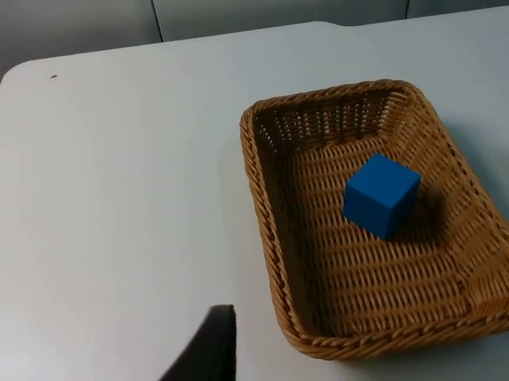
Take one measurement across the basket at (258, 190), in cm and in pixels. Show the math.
Real span ≈ 19.7 cm
Edge pixels: (262, 239), (487, 195)
Span in the image = sqrt((487 - 262)^2 + (239 - 195)^2) = 229 px
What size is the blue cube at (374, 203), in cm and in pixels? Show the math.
Real span ≈ 7.1 cm
Edge pixels: (360, 227), (398, 163)
Span in the image = sqrt((398 - 360)^2 + (227 - 163)^2) = 74 px
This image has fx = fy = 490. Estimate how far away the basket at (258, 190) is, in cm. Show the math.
Depth = focal length * real span / span in the image = 490 * 19.7 / 229 = 42.2 cm
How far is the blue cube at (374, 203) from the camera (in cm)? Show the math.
Depth = focal length * real span / span in the image = 490 * 7.1 / 74 = 47.0 cm
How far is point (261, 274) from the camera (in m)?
0.47
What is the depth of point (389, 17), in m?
0.81
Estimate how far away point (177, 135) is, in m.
0.61
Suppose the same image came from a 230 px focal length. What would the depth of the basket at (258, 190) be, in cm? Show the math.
Depth = focal length * real span / span in the image = 230 * 19.7 / 229 = 19.8 cm
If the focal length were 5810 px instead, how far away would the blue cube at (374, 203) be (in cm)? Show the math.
Depth = focal length * real span / span in the image = 5810 * 7.1 / 74 = 557.4 cm
